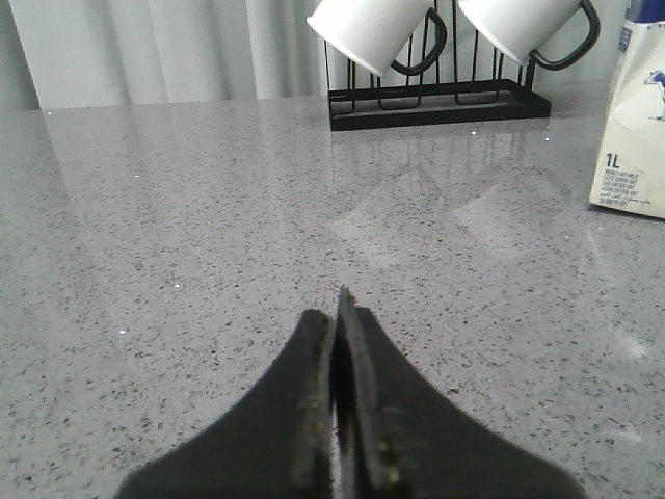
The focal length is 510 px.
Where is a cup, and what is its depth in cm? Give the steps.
Location: (517, 26)
Edge pixels: (484, 35), (599, 35)
Apparent size = 599 - 484 = 115 px
Physical size ~ 9.9 cm
Depth = focal length * physical size / apparent size = 510 * 9.9 / 115 = 43.9 cm
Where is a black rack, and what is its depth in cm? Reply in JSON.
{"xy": [495, 98], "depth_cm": 61.7}
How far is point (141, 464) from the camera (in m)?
0.18
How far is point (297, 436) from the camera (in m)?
0.07
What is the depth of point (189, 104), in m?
0.68
